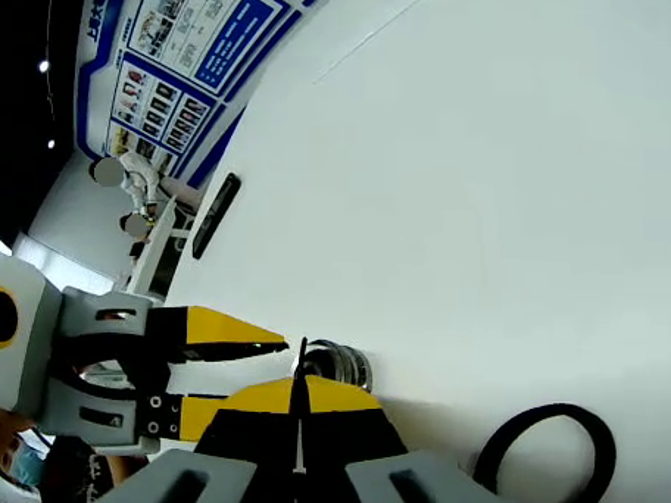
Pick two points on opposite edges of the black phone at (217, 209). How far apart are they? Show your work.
True span ≈ 15.2 cm
Opposite edges: (193, 253), (236, 176)
Span in the image = √((236 − 193)² + (253 − 176)²) = 88 px
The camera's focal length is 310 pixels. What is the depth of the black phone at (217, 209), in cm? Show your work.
Depth = focal length × true span ÷ span in the image = 310 × 15.2 ÷ 88 = 53.5 cm
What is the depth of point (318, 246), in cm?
22.1
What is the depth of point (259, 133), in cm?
56.4
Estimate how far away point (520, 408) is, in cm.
7.1
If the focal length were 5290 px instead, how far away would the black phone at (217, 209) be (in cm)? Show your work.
Depth = focal length × true span ÷ span in the image = 5290 × 15.2 ÷ 88 = 913.7 cm
